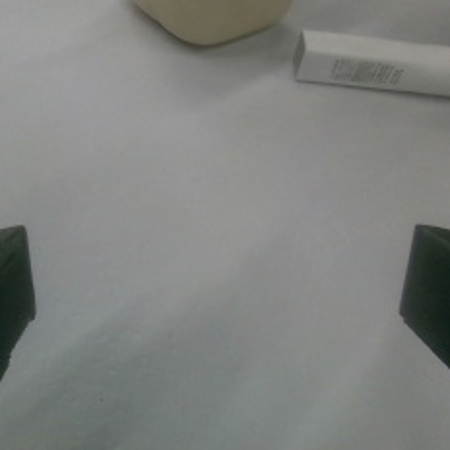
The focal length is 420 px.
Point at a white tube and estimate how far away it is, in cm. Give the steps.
Location: (338, 59)
Edge pixels: (385, 88), (390, 41)
Size in pixels = sqrt((390 - 385)**2 + (88 - 41)**2) = 47 px
Real size ~ 2.3 cm
Depth = focal length * real size / size in pixels = 420 * 2.3 / 47 = 20.6 cm
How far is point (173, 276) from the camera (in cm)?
14.8
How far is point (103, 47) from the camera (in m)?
0.223
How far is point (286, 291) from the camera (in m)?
0.149
